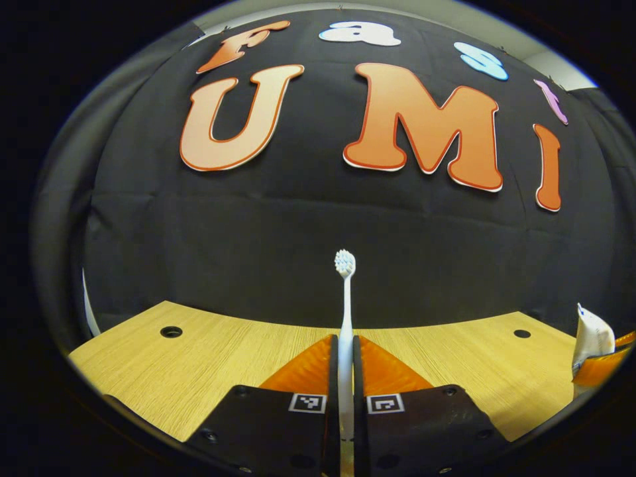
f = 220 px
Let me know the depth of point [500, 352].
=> Looks like 11 in.
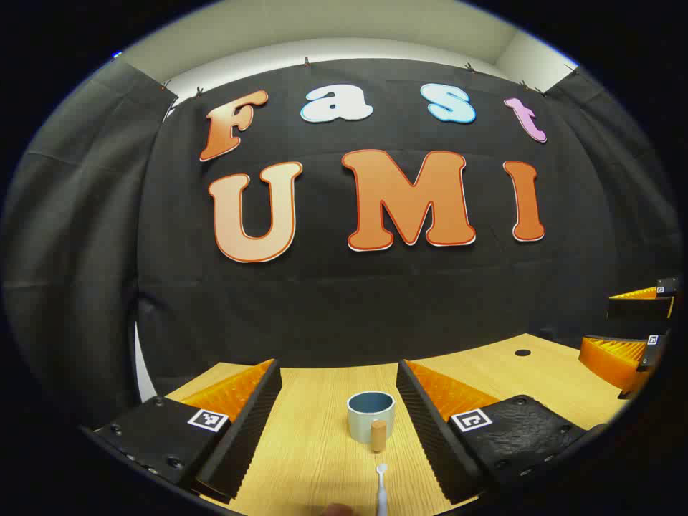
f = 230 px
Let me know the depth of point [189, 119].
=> Looks like 26 in.
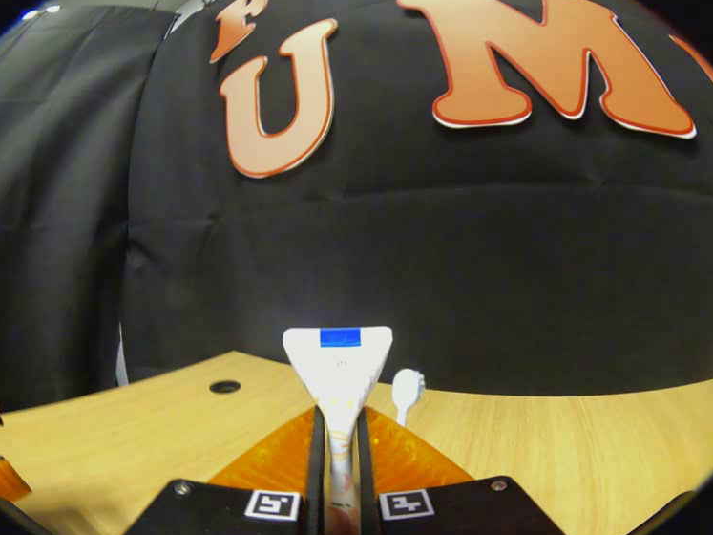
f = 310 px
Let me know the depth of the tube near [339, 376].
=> Looks like 6 in.
